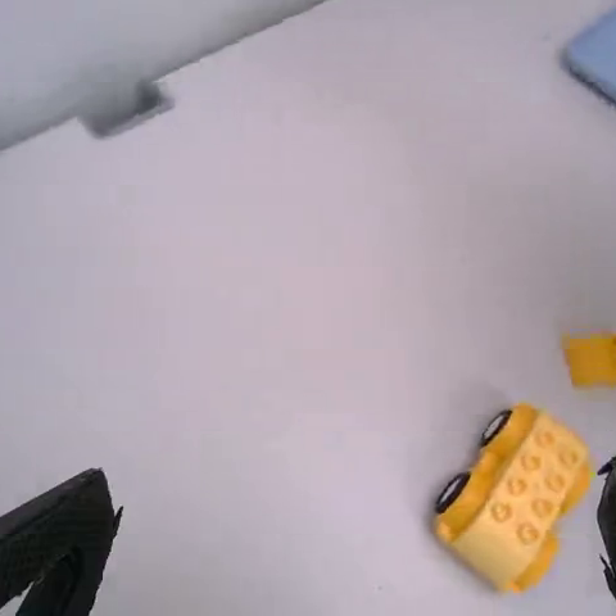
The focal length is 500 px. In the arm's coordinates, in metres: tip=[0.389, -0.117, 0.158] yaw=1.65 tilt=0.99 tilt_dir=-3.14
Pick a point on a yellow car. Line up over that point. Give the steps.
Yellow car: pixel (499, 510)
Going straight down, the gripper lands at: (311, 565)
Offset right in the image: about 0.090 m
Offset up in the image: about 0.023 m
Image right, in the arm's axes = (cos(yaw), sin(yaw)) = (cos(1.65), sin(1.65)) = (-0.079, 0.997)
Image up, in the arm's axes = (-sin(yaw), cos(yaw)) = (-0.997, -0.079)
Move = offset right * image right + offset up * image up = 0.090 * (-0.079, 0.997) + 0.023 * (-0.997, -0.079) = (-0.030, 0.088) m
New position = tip + move = (0.389, -0.117) + (-0.030, 0.088) = (0.359, -0.029) m
Distance to move = sqrt((-0.030)^2 + 0.088^2) = 0.093 m
Lined up before the move (within 0.02 m)? 0.093 >= 0.02, so no
